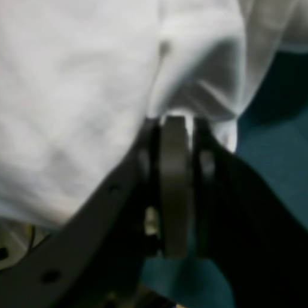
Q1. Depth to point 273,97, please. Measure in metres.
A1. About 0.126 m.

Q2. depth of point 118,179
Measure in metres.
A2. About 0.085 m.

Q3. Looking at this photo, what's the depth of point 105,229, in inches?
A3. About 2.7 in.

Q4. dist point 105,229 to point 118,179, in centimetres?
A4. About 1.8 cm.

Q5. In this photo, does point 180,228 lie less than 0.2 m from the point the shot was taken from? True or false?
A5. True.

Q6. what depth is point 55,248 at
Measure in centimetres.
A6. About 6.6 cm.

